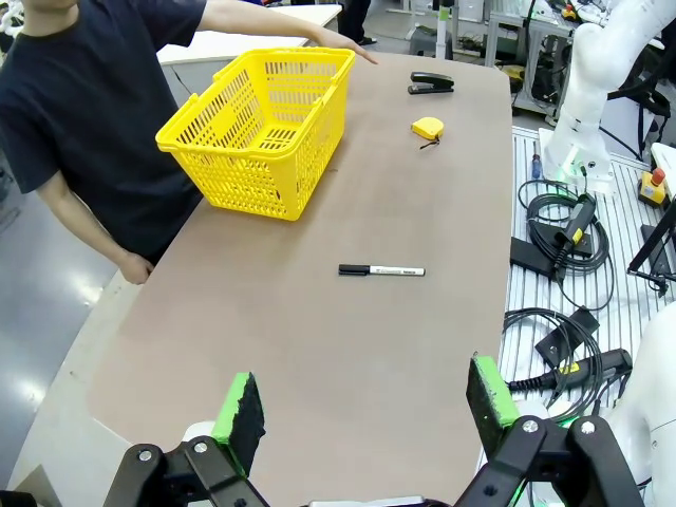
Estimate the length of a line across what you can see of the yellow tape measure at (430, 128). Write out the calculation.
Actual span ≈ 6.8 cm
Edges: (412, 128), (443, 128)
Apparent span = 443 - 412 = 31 px
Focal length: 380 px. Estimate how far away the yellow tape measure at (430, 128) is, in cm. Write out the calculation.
Distance = focal length × actual span / apparent span = 380 × 6.8 / 31 = 83.4 cm
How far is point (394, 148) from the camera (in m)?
0.78
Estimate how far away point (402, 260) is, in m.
0.61
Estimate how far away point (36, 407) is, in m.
1.36
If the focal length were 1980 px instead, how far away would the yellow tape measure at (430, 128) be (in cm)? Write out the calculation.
Distance = focal length × actual span / apparent span = 1980 × 6.8 / 31 = 434.3 cm
